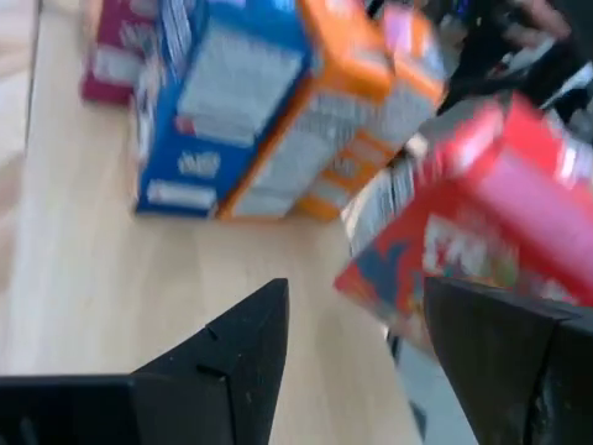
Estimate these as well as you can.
Q: Starting at the middle of the photo, does the path to the red carton at x=119, y=19 head away from or towards the left border? Format: JSON
A: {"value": "towards"}
Q: Hit the red carton at x=119, y=19 sideways toward the farthest side edge of the frame. Which way is that, left or right? Format: JSON
A: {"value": "right"}
Q: If the right half of the photo were blacked out, could you still see the part of the orange box at x=415, y=98? Format: JSON
A: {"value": "no"}
